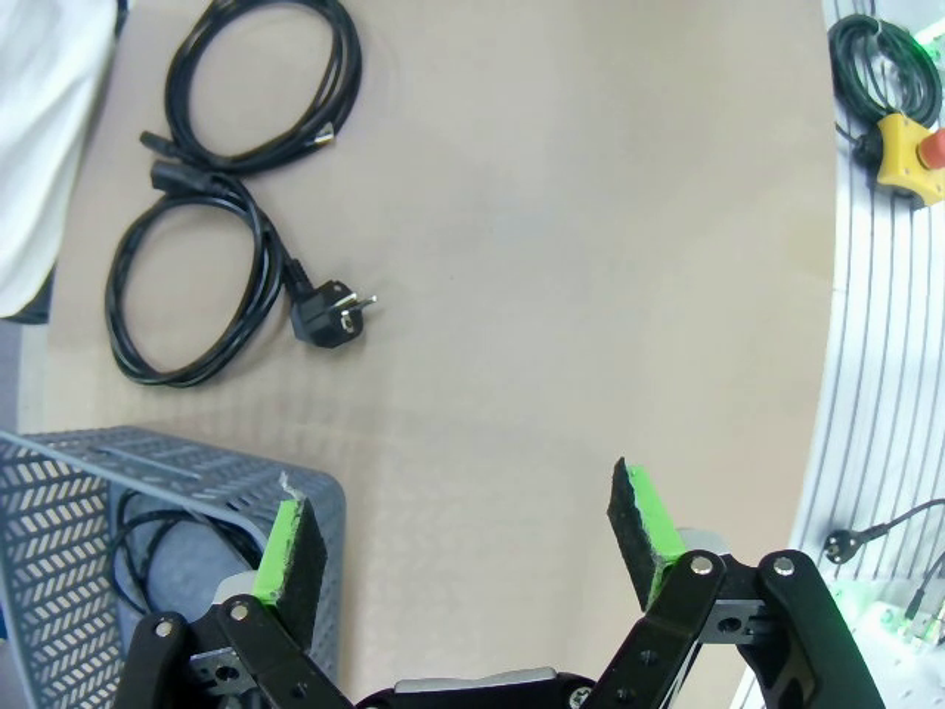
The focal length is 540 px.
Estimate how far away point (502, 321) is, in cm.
32.2
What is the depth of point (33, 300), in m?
0.360
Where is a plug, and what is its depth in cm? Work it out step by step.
Pixel: (327, 316)
Edges: (305, 342), (332, 281)
Apparent size = √((332 - 305)² + (342 - 281)²) = 67 px
Physical size ≈ 3.9 cm
Depth = focal length · physical size / apparent size = 540 · 3.9 / 67 = 31.4 cm
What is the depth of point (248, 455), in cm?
33.6
